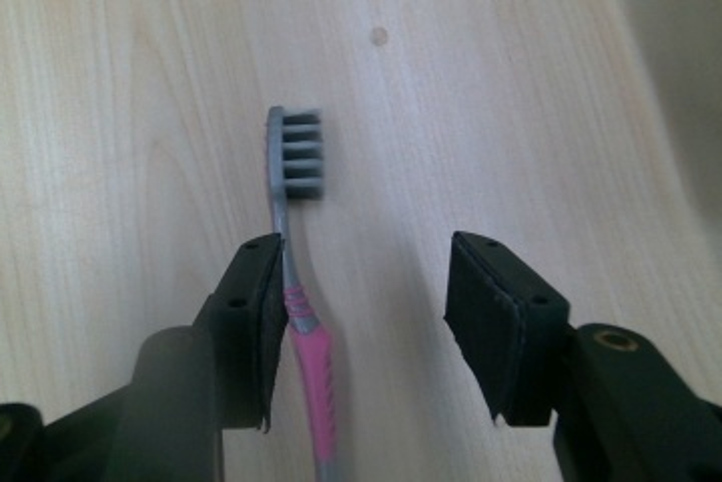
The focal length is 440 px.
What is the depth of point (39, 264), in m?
0.143
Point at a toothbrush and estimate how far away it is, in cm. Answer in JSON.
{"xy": [295, 139], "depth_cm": 13.7}
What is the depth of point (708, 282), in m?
0.133
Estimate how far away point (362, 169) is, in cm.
14.2
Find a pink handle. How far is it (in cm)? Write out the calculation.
Position in the image: (311, 344)
Edge pixels: (310, 334), (334, 457)
Apparent size = √((334 − 310)² + (457 − 334)²) = 125 px
Real size ≈ 3.8 cm
Distance = focal length × real size / apparent size = 440 × 3.8 / 125 = 13.4 cm
